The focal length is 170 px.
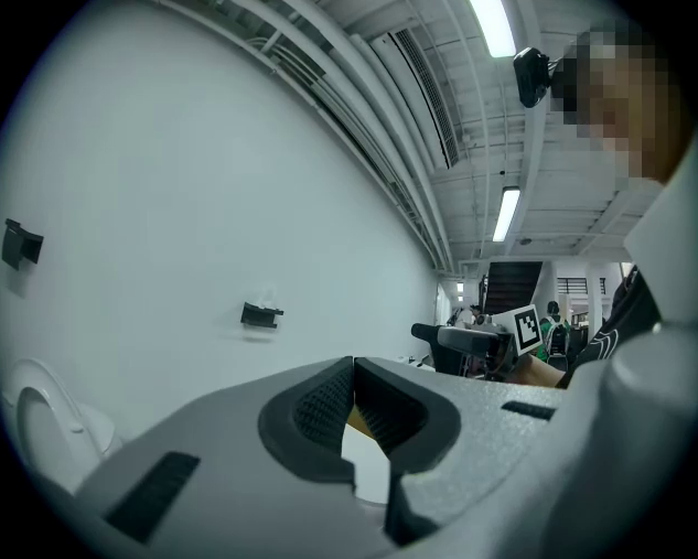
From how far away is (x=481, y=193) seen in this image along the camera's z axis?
172.4 cm

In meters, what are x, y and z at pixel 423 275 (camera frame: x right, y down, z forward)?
(1.467, -0.085, 3.093)

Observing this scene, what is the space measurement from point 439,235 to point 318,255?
2395 millimetres

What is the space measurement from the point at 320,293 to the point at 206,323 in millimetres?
662

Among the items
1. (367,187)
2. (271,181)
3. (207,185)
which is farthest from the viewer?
(367,187)

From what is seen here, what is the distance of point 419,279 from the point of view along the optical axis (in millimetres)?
2856

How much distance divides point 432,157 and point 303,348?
1974mm

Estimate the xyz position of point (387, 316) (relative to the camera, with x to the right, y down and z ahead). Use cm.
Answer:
(44.0, 43.0, 184.9)

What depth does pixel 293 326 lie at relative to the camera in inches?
36.01

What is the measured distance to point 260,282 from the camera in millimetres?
769

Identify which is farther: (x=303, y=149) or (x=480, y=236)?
(x=480, y=236)

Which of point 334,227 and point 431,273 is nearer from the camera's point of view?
point 334,227

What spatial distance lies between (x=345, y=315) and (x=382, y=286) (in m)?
0.631

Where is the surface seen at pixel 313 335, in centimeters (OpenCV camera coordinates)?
(-22.7, 36.3, 102.9)

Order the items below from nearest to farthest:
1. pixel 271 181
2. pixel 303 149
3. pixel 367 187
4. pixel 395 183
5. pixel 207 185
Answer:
pixel 207 185, pixel 271 181, pixel 303 149, pixel 367 187, pixel 395 183

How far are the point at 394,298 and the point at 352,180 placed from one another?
1.389 meters

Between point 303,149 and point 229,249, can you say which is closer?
point 229,249

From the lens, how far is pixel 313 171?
1002mm

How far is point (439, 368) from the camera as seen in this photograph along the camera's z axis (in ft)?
0.818

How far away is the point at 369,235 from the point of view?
1.553 metres

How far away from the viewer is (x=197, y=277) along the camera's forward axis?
542mm

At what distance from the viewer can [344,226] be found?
126.3 cm

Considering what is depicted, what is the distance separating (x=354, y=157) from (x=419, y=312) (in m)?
2.667
